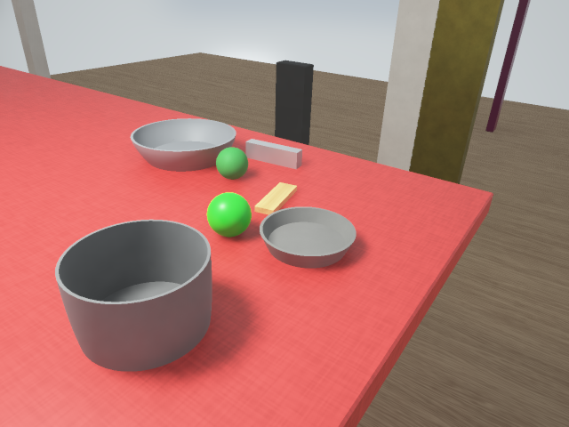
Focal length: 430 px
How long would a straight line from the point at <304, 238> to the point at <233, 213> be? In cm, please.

7.3 cm

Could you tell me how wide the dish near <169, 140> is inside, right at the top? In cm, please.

13.3 cm

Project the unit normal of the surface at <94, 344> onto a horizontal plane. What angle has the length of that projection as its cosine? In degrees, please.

4 degrees

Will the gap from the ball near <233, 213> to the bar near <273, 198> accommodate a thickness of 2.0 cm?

yes

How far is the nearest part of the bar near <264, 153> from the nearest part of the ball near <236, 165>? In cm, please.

4.9 cm

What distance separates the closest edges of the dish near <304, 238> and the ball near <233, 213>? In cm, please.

1.1 cm

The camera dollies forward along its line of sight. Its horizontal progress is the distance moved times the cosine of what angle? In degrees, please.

29 degrees

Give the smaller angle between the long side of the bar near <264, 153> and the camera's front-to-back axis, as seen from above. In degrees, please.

63 degrees

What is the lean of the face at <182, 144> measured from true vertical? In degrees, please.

88 degrees

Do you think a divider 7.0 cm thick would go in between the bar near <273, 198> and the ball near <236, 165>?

no

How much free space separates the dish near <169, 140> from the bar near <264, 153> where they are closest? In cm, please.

1.5 cm

